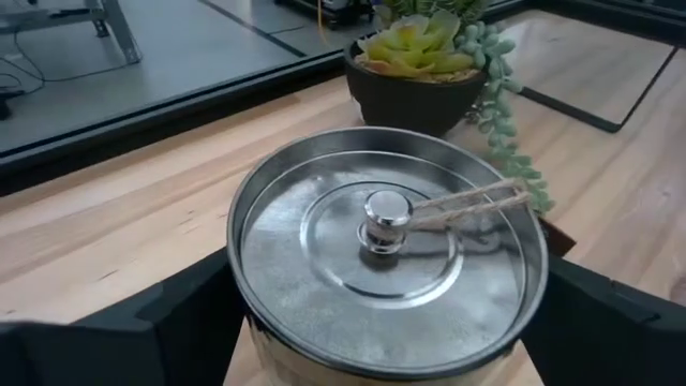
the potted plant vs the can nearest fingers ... the can
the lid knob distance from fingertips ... 28 mm
